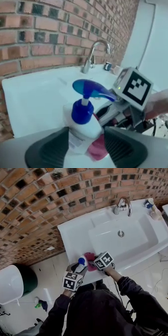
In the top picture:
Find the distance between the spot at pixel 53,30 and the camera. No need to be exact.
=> 13 inches
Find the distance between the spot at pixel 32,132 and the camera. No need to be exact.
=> 6 inches
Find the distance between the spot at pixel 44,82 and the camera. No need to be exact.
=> 14 inches
